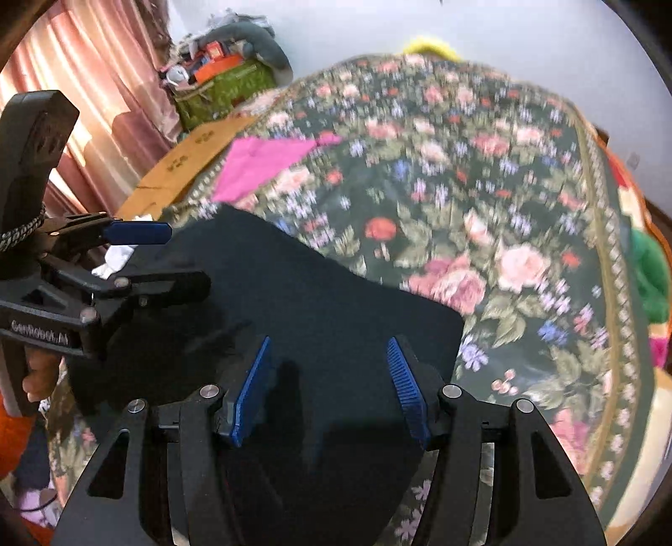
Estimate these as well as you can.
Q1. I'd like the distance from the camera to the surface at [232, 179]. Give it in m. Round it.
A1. around 0.43 m

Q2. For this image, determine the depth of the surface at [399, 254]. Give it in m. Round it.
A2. around 0.21 m

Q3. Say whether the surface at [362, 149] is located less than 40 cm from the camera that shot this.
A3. yes

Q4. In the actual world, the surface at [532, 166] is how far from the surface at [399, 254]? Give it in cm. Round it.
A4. around 25 cm

